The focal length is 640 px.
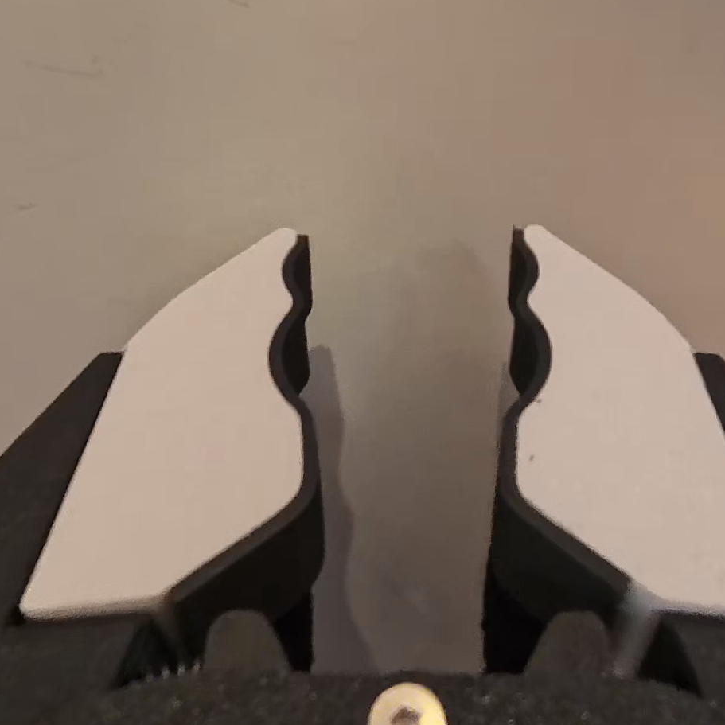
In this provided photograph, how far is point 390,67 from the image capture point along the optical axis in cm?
19.6

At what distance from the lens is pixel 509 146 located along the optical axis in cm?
19.0

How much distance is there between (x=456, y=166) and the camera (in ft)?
0.617

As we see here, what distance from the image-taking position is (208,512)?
0.074m

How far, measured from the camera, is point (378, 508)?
0.164 meters

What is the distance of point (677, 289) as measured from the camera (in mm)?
180

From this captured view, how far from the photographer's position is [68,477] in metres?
0.079

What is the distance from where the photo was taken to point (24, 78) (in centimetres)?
19.2

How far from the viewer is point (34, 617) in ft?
0.219
